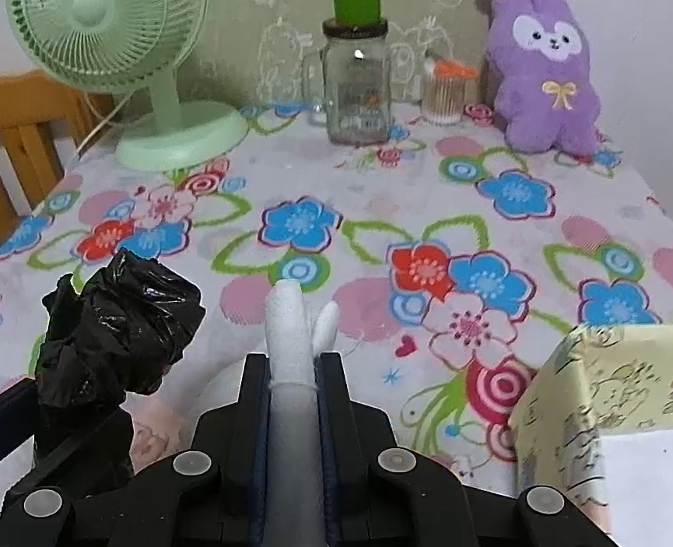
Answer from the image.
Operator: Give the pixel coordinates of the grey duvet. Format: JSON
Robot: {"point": null}
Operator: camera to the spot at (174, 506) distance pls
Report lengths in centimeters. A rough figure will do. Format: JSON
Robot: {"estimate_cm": 7}
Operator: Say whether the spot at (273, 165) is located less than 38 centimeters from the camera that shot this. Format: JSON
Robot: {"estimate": false}
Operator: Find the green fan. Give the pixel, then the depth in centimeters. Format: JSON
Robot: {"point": [108, 11], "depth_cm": 35}
